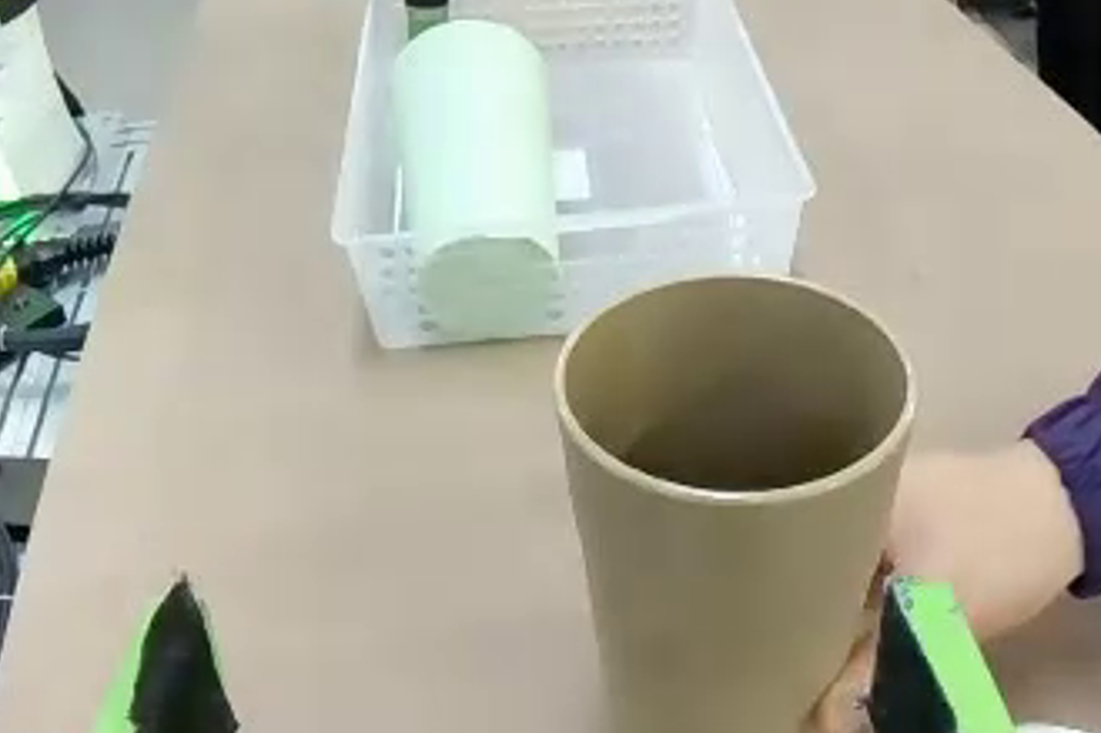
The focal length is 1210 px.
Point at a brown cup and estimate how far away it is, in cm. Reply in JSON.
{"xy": [734, 507], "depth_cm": 25.0}
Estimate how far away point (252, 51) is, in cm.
88.9
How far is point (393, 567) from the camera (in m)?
0.450
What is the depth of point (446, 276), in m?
0.532
